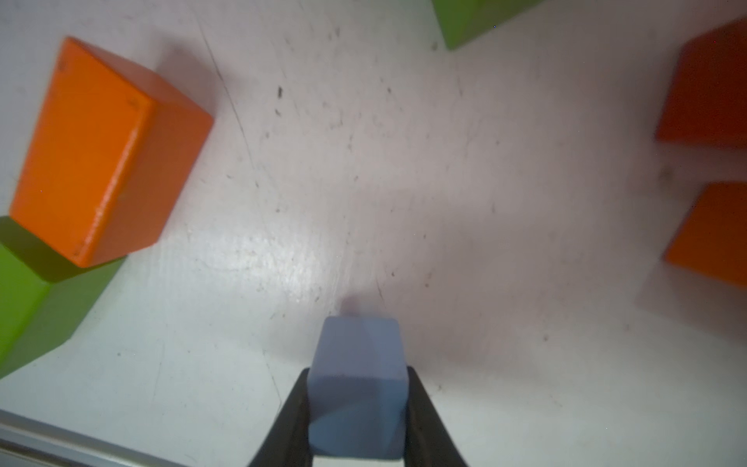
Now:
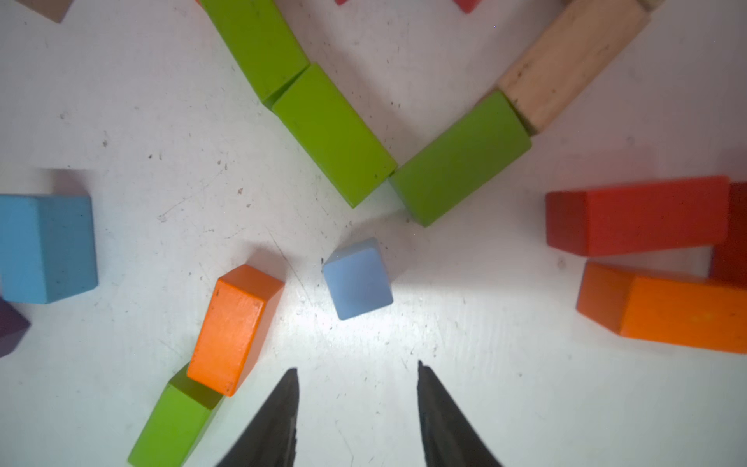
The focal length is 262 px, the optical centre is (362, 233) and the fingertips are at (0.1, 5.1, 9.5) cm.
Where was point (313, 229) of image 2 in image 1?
[273, 32]
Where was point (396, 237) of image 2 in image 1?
[410, 72]
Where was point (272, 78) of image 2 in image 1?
out of view
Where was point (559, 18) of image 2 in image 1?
out of view
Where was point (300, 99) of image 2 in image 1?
out of view
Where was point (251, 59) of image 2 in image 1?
out of view
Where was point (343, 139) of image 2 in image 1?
out of view
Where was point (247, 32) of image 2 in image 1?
out of view
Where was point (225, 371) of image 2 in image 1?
[74, 220]
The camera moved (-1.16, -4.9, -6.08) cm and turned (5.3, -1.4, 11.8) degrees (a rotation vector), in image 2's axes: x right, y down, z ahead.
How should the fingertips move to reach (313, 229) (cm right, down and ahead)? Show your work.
Match in image 1: (273, 32)
Lens distortion: small
Without the rotation = (273, 32) rotated by (-5.3, 1.4, -11.8) degrees = (251, 89)
Shift in y = 89 - 229 = -140 px
Pixels from centre = 89 - 233 = -144 px
Depth = (focal length · move down - pixels from centre · move ahead) / shift = (262 · (-4.9) - (-144) · (-6.08)) / (-140) = (-1283.8 - 875.52) / (-140) = -2159.32 / (-140) = 15.4 cm
Right of the camera = (x - centre x) · depth / focal length = (313 - 362) · 15.4 / 262 = -2.9 cm
Down from the camera = (y - centre y) · depth / focal length = (229 - 233) · 15.4 / 262 = -0.2 cm
Offset = (right, down, depth) - fingertips = (-2.9, -0.2, 15.4) - (0.1, 5.1, 9.5) = (-3.0, -5.3, 5.9) cm
Between the fingers? no
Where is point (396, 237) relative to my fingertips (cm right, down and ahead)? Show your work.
Match in image 1: (410, 72)
Lens distortion: small
Without the rotation = (410, 72) rotated by (-5.3, 1.4, -11.8) degrees = (384, 97)
Shift in y = 97 - 237 = -140 px
Pixels from centre = 97 - 233 = -136 px
Depth = (focal length · move down - pixels from centre · move ahead) / shift = (262 · (-4.9) - (-136) · (-6.08)) / (-140) = (-1283.8 - 826.88) / (-140) = -2110.68 / (-140) = 15.1 cm
Right of the camera = (x - centre x) · depth / focal length = (396 - 362) · 15.1 / 262 = 2.0 cm
Down from the camera = (y - centre y) · depth / focal length = (237 - 233) · 15.1 / 262 = 0.2 cm
Offset = (right, down, depth) - fingertips = (2.0, 0.2, 15.1) - (0.1, 5.1, 9.5) = (1.9, -4.9, 5.6) cm
Between the fingers? no
